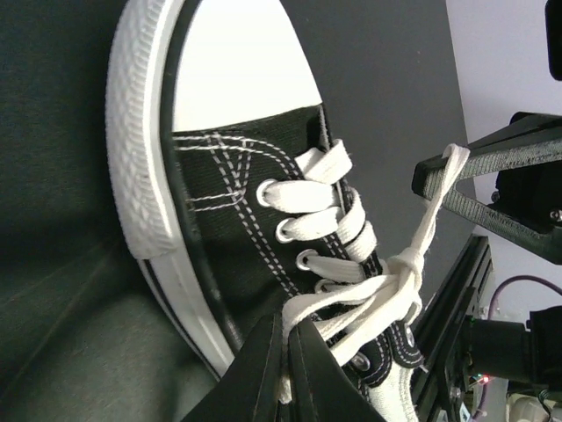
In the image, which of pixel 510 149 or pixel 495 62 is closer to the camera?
pixel 510 149

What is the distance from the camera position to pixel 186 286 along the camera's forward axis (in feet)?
0.34

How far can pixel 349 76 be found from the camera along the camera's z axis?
25.4cm

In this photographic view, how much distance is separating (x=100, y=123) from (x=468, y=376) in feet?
1.49

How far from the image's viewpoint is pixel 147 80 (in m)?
0.09

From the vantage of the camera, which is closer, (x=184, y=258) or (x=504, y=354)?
(x=184, y=258)

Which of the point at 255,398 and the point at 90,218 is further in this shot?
the point at 90,218

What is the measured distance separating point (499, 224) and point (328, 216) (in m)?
0.10

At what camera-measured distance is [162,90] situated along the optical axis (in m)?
0.09

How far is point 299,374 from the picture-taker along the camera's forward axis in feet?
0.20

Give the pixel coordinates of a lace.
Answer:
(358, 293)

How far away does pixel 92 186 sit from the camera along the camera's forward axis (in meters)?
0.11

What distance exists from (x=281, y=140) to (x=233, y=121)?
0.02 meters

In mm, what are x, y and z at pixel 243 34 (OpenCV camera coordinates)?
(-12, -55, 106)

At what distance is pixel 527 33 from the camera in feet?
1.77

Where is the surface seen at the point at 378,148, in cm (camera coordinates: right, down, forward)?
(7.9, -5.4, 28.3)

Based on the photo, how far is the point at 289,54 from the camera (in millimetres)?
124

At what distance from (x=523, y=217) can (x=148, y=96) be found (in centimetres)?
18.3
